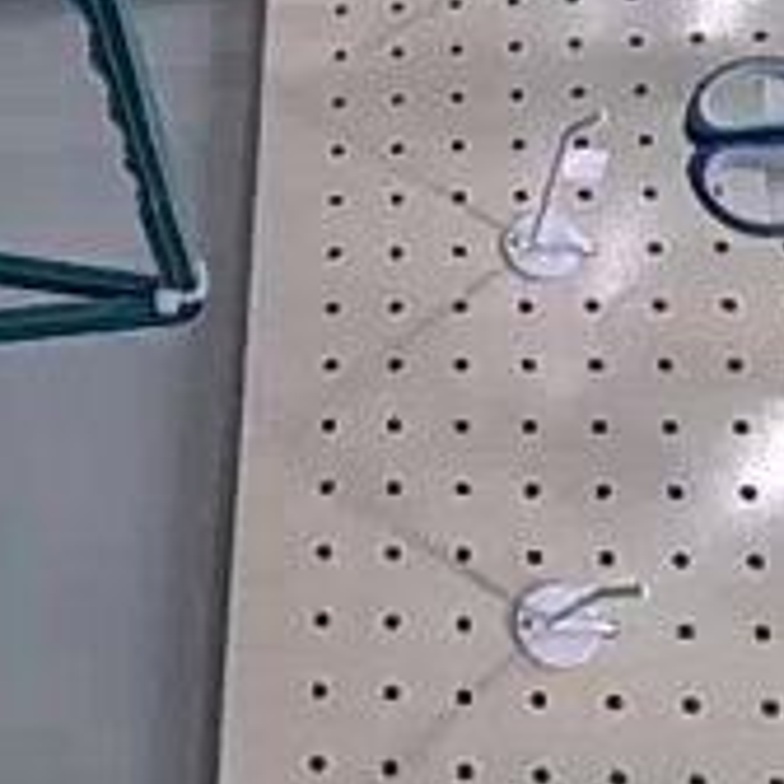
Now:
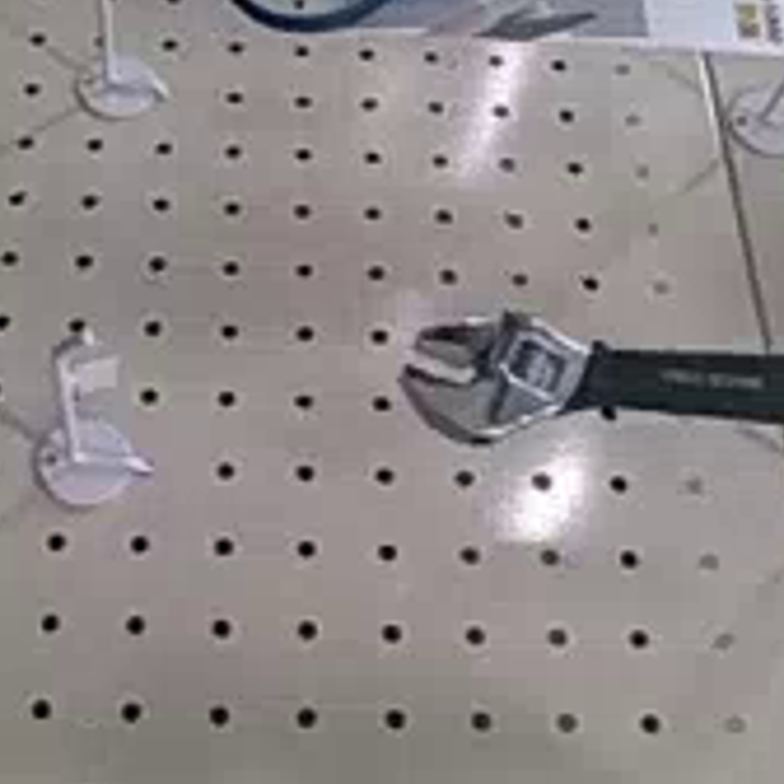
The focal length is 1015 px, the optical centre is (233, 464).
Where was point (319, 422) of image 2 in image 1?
[772, 583]
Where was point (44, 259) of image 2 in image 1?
[493, 424]
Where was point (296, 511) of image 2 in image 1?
[757, 670]
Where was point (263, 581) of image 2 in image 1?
[732, 737]
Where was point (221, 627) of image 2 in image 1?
[697, 781]
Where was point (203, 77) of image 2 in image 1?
[621, 228]
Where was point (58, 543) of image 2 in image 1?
[540, 701]
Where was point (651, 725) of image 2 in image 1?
out of view
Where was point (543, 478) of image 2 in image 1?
out of view
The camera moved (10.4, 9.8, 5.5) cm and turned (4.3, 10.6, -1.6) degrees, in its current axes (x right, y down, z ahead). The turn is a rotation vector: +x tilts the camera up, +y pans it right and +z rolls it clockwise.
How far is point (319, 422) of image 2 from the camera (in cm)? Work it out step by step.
Match in image 1: (772, 583)
Lens distortion: small
Corrected for the turn = (772, 583) rotated by (-4.3, -10.6, 1.6) degrees = (551, 661)
Shift in y = 661 - 422 = 239 px
Pixels from centre = 661 - 464 = 197 px
Depth = (focal length * move down - pixels from centre * move ahead) / shift = (1015 * 9.8 - 197 * 5.5) / 239 = (9947 - 1083.5) / 239 = 8863.5 / 239 = 37.1 cm
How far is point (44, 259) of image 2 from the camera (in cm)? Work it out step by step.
Match in image 1: (493, 424)
Lens distortion: small
Corrected for the turn = (493, 424) rotated by (-4.3, -10.6, 1.6) degrees = (300, 505)
Shift in x = 300 - 44 = 256 px
Pixels from centre = 300 - 233 = 67 px
Depth = (focal length * move right - pixels from centre * move ahead) / shift = (1015 * 10.4 - 67 * 5.5) / 256 = (10556 - 368.5) / 256 = 10187.5 / 256 = 39.8 cm
